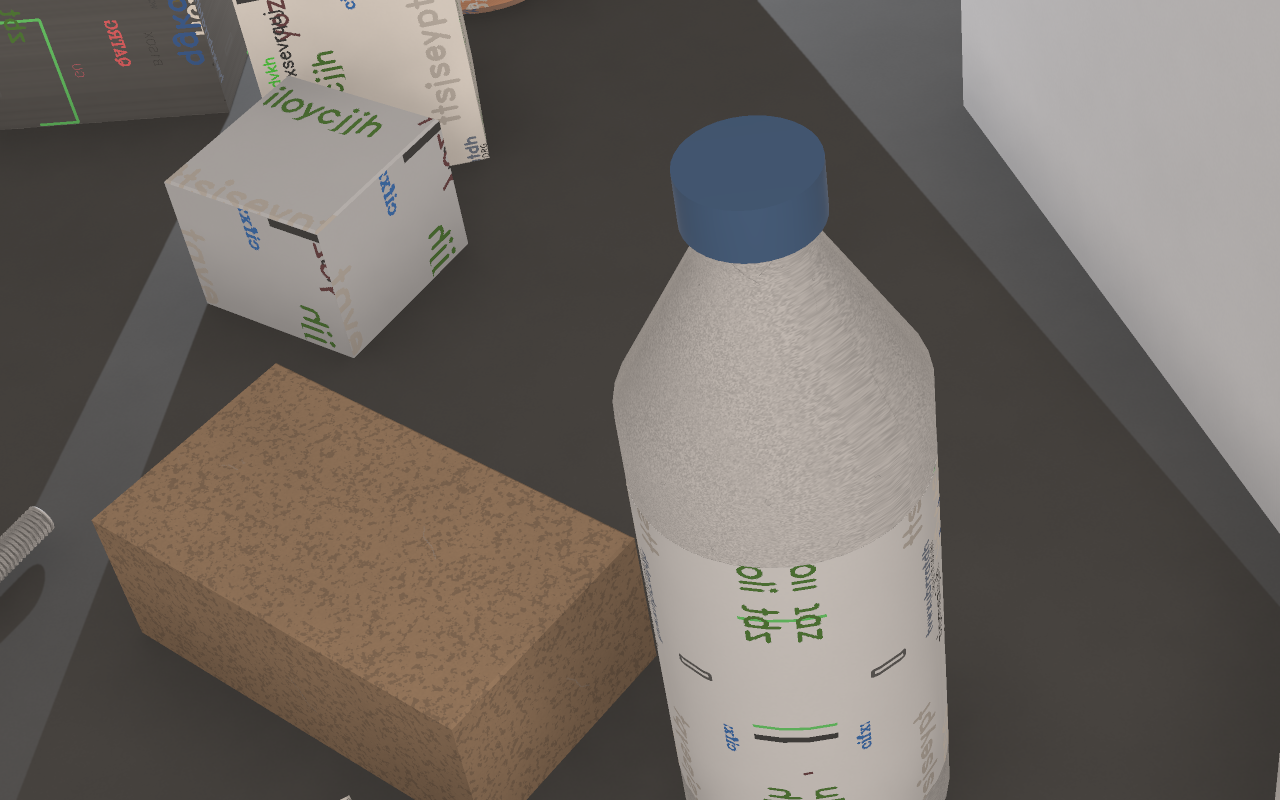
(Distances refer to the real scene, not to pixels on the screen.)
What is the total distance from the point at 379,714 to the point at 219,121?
13.10 inches

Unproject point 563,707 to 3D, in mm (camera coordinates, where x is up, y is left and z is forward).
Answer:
(-80, 20, 536)

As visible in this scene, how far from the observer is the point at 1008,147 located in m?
0.70

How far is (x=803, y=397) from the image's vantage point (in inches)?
16.14

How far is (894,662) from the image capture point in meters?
0.46

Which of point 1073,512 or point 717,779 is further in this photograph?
point 1073,512

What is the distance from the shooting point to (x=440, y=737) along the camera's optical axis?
50.4cm

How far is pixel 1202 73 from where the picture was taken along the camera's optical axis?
53.4 centimetres

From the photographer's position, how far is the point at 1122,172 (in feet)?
1.99

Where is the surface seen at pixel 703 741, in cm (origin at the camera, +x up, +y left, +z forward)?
(-8.0, -1.5, 48.7)

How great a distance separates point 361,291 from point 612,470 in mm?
108

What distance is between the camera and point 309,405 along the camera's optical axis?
1.920 feet

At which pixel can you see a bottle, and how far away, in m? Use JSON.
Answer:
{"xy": [785, 492], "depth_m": 0.415}

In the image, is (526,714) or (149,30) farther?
(149,30)

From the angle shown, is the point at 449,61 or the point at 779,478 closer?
the point at 779,478

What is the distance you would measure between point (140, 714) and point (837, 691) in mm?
218

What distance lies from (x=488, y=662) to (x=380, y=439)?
0.09m

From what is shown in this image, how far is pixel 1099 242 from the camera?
0.64 m
